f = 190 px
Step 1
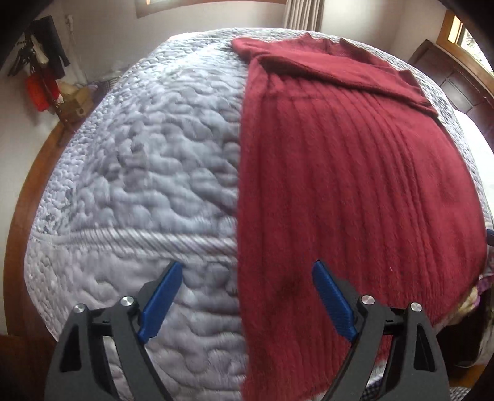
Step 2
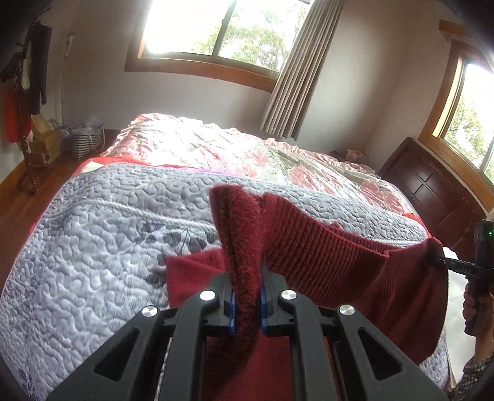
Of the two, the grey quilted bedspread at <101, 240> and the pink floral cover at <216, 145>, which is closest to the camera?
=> Going with the grey quilted bedspread.
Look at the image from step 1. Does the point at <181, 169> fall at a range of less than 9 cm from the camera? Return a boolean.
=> False
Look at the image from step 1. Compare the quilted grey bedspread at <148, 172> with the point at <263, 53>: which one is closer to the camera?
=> It's the quilted grey bedspread at <148, 172>.
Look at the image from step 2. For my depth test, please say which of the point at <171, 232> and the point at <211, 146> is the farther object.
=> The point at <211, 146> sits farther back.
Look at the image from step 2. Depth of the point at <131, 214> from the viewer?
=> Looks like 26.8 cm.
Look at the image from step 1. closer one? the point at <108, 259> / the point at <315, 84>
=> Going with the point at <108, 259>.
